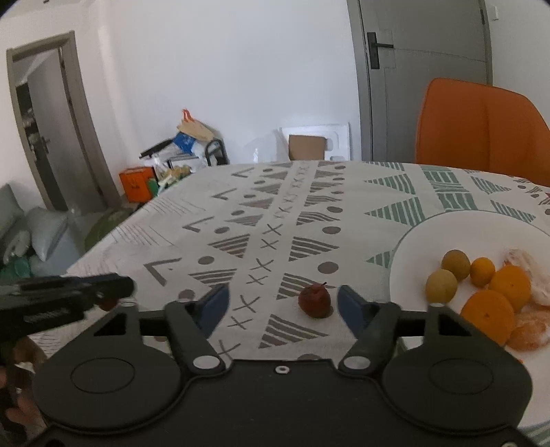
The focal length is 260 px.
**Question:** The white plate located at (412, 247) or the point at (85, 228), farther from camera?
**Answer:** the point at (85, 228)

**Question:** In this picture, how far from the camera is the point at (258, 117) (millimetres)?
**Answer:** around 1662mm

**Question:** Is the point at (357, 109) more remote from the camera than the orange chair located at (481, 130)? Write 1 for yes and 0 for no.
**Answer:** 1

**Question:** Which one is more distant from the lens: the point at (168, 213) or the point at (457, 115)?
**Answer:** the point at (457, 115)

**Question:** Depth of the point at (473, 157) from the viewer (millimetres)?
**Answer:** around 518mm

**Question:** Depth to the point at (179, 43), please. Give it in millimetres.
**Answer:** around 1456mm

